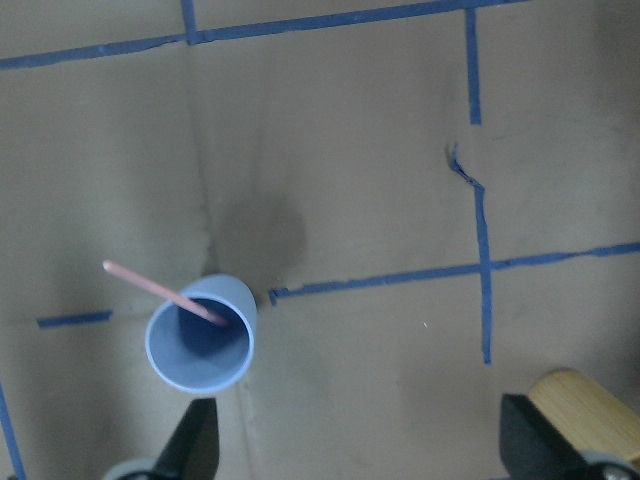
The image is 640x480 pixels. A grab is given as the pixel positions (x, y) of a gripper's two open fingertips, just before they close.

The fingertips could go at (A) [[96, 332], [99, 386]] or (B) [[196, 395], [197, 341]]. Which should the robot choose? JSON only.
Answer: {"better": "B", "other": "misses"}

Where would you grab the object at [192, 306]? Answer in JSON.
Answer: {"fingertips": [[145, 356], [257, 365]]}

